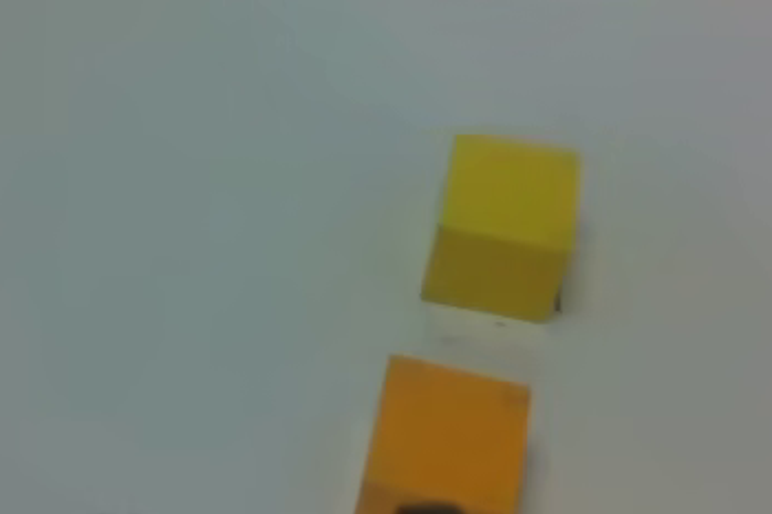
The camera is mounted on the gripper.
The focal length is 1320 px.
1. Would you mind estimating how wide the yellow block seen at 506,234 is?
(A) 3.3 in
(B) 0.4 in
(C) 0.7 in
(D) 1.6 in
D
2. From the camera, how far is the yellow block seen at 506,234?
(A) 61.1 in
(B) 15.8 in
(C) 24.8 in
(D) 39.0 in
B
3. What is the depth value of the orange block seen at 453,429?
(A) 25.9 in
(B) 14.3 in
B
